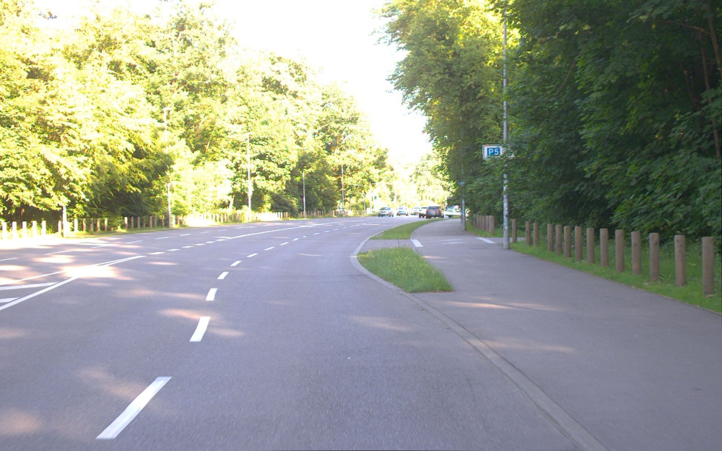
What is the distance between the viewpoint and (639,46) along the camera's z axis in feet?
85.3

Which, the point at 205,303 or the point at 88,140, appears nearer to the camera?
the point at 205,303

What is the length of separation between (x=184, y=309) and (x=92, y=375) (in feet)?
22.6

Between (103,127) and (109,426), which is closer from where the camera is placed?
(109,426)

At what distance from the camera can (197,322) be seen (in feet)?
53.5

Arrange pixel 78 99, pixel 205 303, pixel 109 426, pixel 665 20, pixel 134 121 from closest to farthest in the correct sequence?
1. pixel 109 426
2. pixel 205 303
3. pixel 665 20
4. pixel 78 99
5. pixel 134 121

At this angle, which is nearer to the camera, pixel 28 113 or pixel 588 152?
pixel 588 152

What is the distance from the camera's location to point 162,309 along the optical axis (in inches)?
715

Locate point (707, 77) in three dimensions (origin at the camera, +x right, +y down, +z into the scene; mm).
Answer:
(8142, -3333, 30082)

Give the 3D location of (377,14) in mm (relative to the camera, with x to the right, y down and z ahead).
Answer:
(992, -10631, 66683)

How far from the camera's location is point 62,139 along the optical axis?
65098mm

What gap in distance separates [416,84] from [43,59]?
19.5 m

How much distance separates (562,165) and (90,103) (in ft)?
117

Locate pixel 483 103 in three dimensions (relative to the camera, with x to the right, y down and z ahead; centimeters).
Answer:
(589, -551, 6068)

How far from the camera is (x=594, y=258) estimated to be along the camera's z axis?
95.5 ft

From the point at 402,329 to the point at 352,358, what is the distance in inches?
110

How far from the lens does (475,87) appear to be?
61.2 metres

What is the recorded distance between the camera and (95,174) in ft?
218

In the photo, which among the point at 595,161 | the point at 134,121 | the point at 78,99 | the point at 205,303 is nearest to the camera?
the point at 205,303

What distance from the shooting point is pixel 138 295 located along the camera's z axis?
67.4 feet

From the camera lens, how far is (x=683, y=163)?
2733cm

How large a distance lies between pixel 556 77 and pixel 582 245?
15.9ft

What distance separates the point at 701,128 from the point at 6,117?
3183 centimetres
